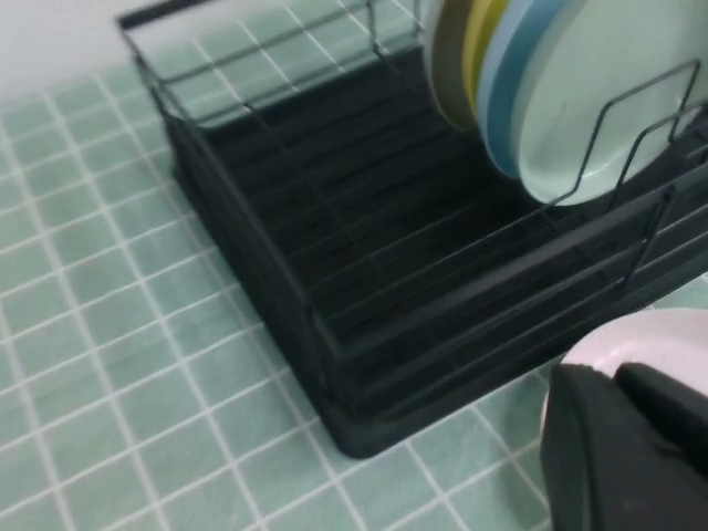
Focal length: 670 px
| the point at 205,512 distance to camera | 0.389 metres. |
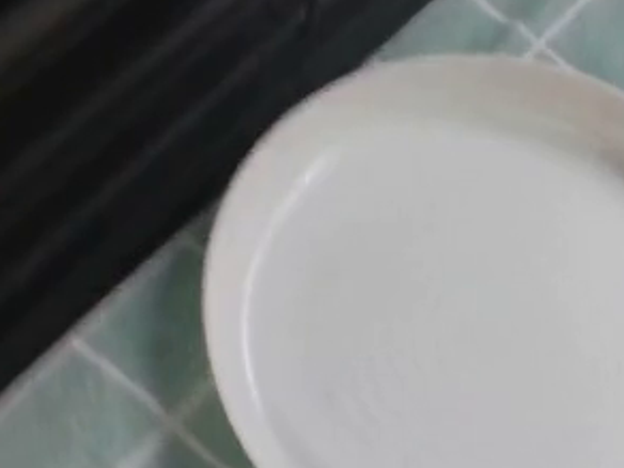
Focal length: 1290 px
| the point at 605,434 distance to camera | 0.383 metres. |
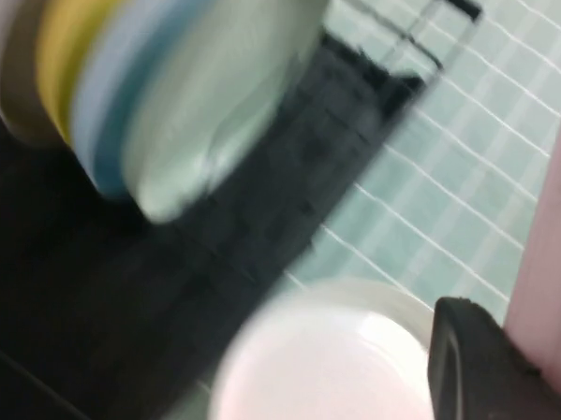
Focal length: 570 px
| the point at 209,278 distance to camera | 0.366 metres. |
